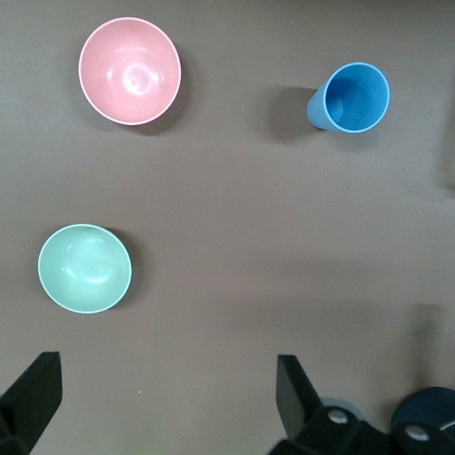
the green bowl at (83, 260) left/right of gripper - left
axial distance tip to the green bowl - 41.5 cm
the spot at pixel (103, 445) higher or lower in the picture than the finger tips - lower
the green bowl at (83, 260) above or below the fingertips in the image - above
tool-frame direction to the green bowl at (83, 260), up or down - down
